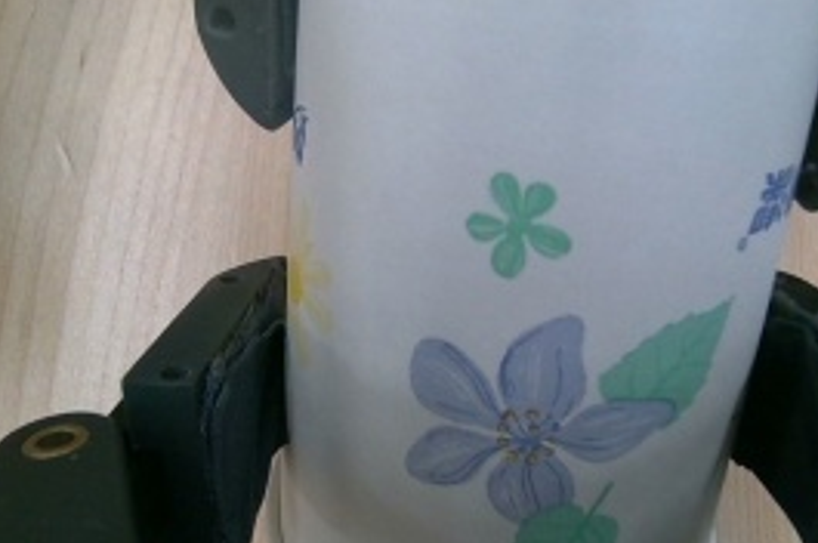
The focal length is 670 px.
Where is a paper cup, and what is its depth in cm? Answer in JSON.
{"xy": [557, 87], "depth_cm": 4.6}
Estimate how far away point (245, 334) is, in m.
0.069
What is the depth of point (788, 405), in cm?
7.1
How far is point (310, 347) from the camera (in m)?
0.064
